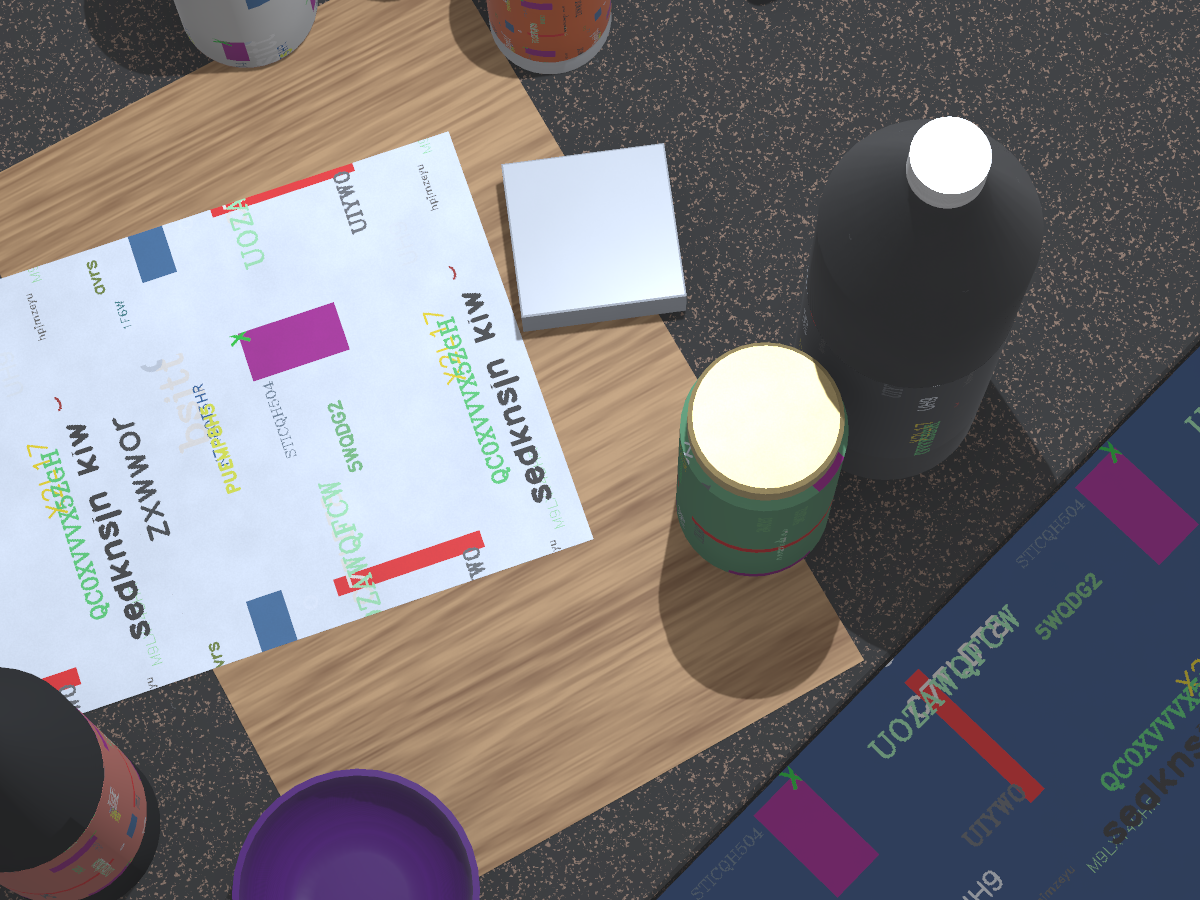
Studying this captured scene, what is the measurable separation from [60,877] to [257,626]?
17.8 centimetres

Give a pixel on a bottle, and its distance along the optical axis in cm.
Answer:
(917,286), 116.0 cm

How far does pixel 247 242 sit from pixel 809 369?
31.5 centimetres

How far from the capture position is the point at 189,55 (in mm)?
1459

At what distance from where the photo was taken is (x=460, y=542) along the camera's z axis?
54.96 inches

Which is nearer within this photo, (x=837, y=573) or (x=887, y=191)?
(x=887, y=191)

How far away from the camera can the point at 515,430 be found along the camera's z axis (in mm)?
1409

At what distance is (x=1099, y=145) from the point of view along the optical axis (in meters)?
1.442

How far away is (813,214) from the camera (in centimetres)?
143.5

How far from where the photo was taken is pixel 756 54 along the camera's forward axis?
4.776 ft

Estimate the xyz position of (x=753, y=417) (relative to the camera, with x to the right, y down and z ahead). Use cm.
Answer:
(6.3, -1.3, 125.1)

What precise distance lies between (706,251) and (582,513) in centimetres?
13.9

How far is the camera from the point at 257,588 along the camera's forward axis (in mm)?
1392

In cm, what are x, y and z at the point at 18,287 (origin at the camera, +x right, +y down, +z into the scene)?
(-27.2, -7.6, 142.9)

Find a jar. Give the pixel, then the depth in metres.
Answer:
(759, 458), 1.247 metres

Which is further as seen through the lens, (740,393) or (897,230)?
(740,393)

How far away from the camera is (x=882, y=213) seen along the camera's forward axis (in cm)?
114.9
